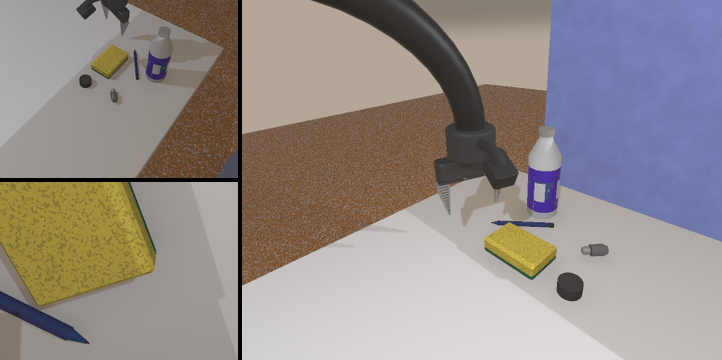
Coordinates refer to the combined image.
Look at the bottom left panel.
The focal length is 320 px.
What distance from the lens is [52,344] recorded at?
0.227 metres

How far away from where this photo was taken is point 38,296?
0.182 metres

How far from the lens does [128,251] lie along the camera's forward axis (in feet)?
0.537

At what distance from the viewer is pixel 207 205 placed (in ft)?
0.568

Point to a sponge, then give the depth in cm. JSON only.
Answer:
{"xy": [47, 189], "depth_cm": 15.6}

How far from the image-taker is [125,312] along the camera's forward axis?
8.23 inches

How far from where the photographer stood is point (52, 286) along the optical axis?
17.8 cm
